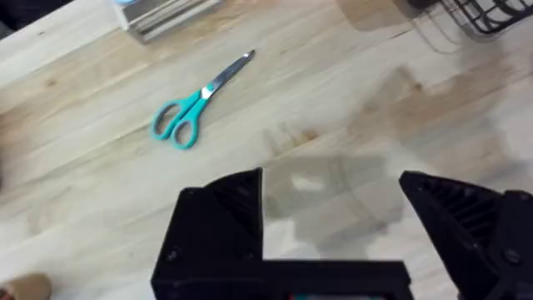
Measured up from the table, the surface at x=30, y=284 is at 1.2 in.
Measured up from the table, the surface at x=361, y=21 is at 0.0 in.
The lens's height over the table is 18.0 in.
